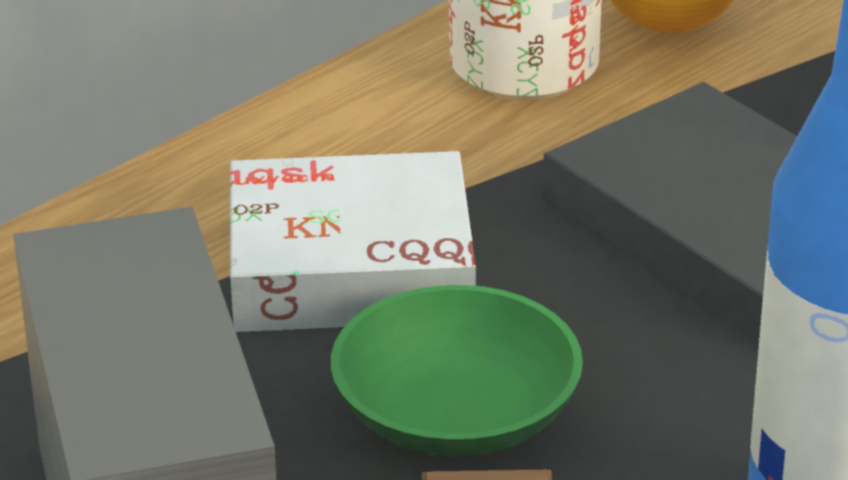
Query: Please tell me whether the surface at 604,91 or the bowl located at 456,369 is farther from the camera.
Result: The surface at 604,91
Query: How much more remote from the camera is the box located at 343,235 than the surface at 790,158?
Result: 0.186 m
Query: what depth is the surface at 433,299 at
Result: 0.904 m
